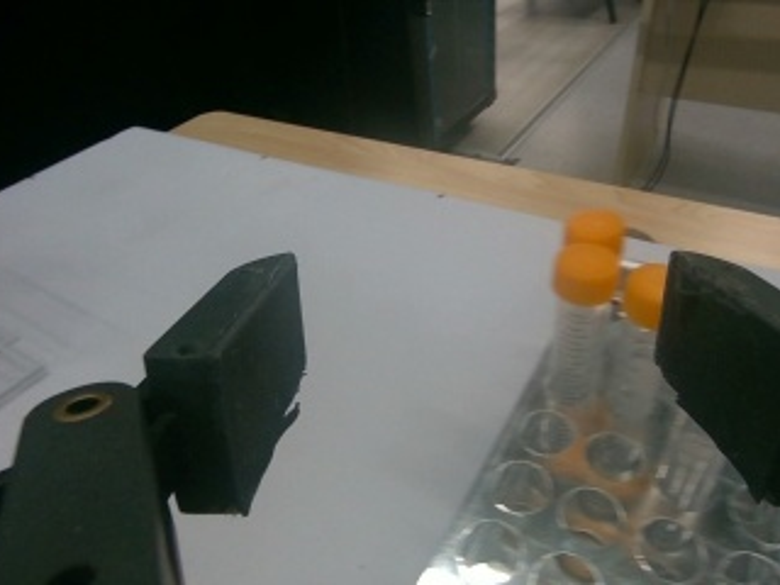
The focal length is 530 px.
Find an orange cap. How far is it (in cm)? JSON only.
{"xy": [586, 281], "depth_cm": 16.4}
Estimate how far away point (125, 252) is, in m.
0.418
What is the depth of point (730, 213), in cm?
43.5
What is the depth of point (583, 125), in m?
2.071
